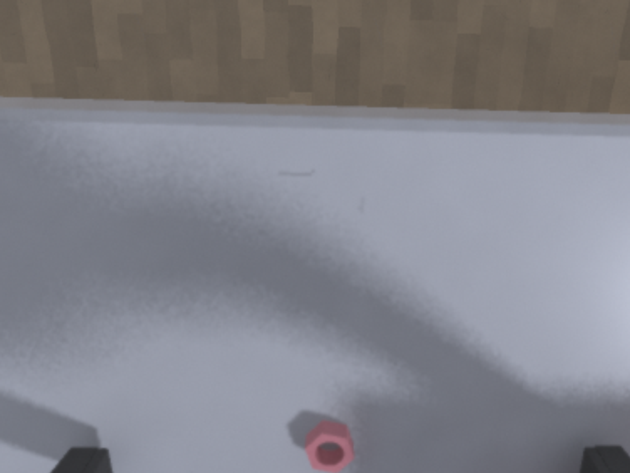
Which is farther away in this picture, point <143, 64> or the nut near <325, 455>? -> point <143, 64>
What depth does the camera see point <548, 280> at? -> around 4.3 in
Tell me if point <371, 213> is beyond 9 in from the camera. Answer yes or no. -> no
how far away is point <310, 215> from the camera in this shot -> around 4.3 in
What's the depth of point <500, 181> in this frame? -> around 4.1 in
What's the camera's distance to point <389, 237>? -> around 4.3 in
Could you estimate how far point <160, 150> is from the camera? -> around 4.2 in
